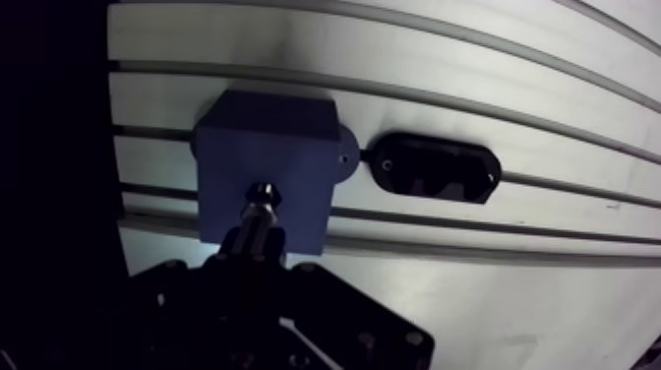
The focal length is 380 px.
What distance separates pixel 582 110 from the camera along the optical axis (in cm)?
25.0

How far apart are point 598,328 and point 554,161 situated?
29.6cm

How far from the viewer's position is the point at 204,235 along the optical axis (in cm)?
21.5

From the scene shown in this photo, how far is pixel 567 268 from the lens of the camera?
1.058ft

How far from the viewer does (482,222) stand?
0.309 metres

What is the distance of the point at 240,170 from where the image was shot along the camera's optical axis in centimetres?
19.4

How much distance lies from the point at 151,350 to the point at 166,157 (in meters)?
0.205

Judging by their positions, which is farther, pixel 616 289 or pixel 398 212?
pixel 616 289

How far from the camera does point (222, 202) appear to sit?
8.01 inches

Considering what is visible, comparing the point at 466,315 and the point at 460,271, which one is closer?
the point at 460,271

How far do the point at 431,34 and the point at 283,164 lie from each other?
0.429 ft

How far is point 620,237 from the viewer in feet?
1.078

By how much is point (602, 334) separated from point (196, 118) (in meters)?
0.560

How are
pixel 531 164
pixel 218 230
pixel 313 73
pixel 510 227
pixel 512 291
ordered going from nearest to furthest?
pixel 218 230 < pixel 313 73 < pixel 531 164 < pixel 510 227 < pixel 512 291

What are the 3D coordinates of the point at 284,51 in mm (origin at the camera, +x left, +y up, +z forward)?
(27, 92, 229)

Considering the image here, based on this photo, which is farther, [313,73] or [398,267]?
[398,267]

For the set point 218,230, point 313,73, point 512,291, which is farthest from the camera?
point 512,291

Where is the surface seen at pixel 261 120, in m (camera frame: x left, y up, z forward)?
(0.035, 0.040, 0.199)

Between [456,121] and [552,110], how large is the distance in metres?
0.084

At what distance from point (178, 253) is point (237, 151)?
5.88 inches

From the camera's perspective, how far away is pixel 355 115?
253mm

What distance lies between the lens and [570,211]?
300 millimetres

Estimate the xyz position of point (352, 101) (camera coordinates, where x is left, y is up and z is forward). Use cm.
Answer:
(-1.7, 6.3, 24.8)
